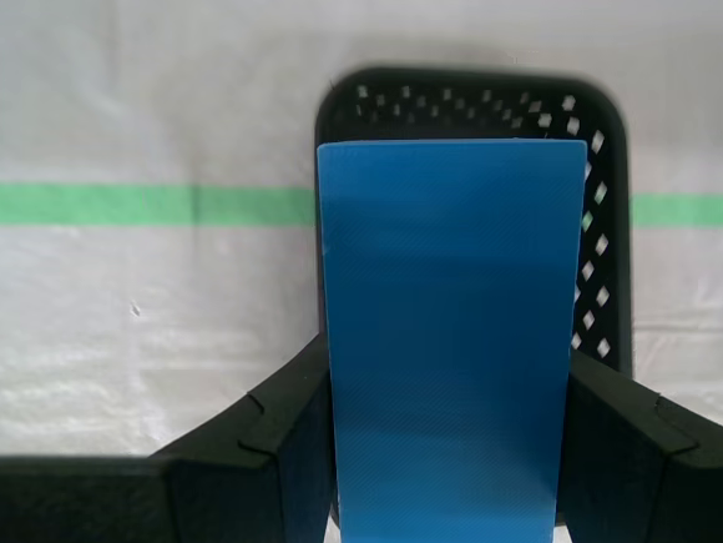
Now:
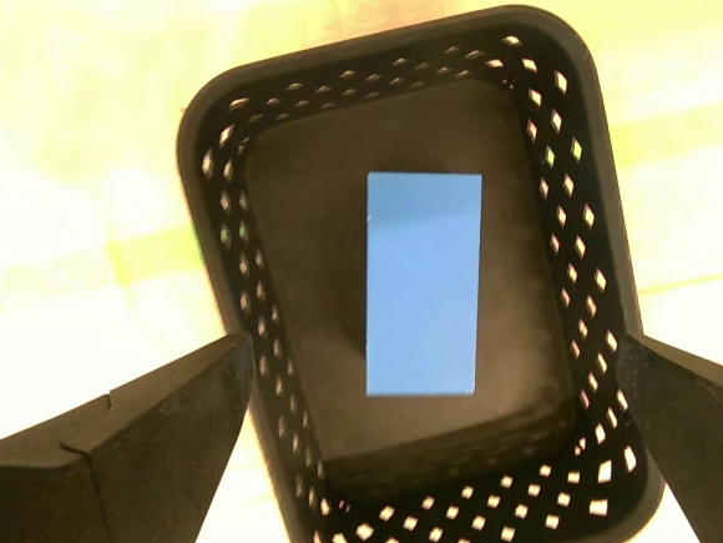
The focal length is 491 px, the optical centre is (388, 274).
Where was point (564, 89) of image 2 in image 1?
[599, 146]
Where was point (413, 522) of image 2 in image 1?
hidden
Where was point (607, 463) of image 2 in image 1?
hidden
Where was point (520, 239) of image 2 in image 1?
hidden
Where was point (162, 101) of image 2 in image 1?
[273, 81]
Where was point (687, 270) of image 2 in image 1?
[651, 318]
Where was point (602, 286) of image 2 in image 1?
[602, 302]
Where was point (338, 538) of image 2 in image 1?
hidden
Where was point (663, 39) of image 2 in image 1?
[657, 139]
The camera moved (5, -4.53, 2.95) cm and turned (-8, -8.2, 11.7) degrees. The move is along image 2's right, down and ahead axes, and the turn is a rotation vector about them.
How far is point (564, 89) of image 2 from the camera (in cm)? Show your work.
In image 1: (599, 146)
Lens distortion: small
Without the rotation = (599, 146) rotated by (8, 8.2, -11.7) degrees = (660, 2)
Disparity in x = 660 − 564 = 96 px
Pixels from centre = 660 − 388 = 272 px
Depth = (focal length × move right − pixels from centre × move ahead) ÷ disparity = (491 × 5 − 272 × 2.95) ÷ 96 = (2455 − 802.4) ÷ 96 = 1652.6 ÷ 96 = 17.2 cm
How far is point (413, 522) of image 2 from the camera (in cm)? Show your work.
In image 1: hidden, so can't triangulate
Depth by eye ≈ 21.4 cm
